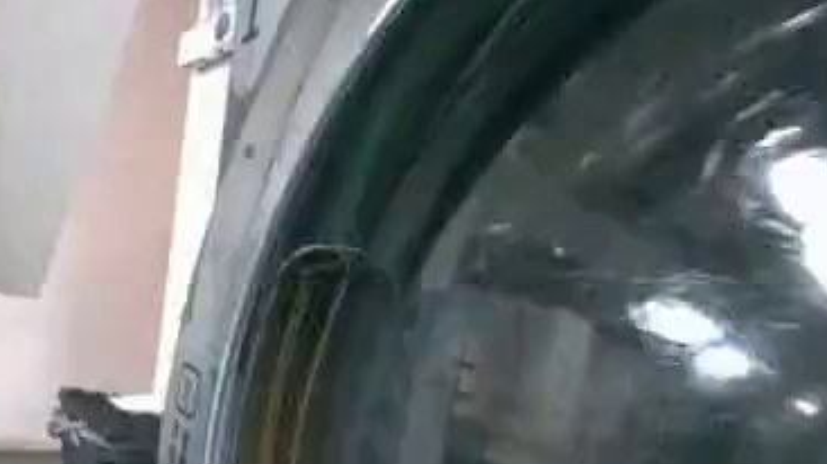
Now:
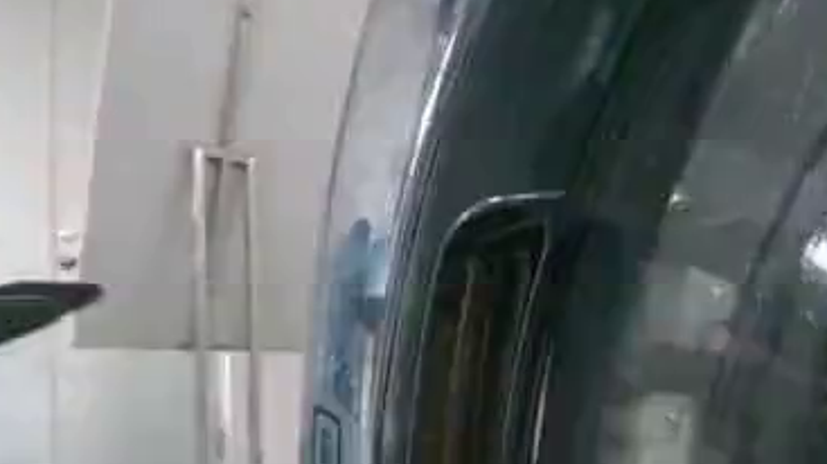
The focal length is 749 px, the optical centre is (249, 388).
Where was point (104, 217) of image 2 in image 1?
out of view
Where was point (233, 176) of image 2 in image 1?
out of view
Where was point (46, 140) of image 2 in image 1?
out of view
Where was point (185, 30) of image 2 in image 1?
out of view
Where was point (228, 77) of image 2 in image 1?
out of view
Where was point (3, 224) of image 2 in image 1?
out of view
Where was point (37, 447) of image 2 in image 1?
out of view
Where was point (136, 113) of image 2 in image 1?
out of view
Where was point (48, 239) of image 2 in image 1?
out of view
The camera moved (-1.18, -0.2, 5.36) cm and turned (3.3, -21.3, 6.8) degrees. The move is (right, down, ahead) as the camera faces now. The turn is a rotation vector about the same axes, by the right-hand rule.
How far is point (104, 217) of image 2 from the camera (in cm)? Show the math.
In image 1: out of view, so can't triangulate
Depth by eye ~ 142.1 cm
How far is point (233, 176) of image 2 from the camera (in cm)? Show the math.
In image 1: out of view, so can't triangulate
Depth by eye ~ 153.0 cm
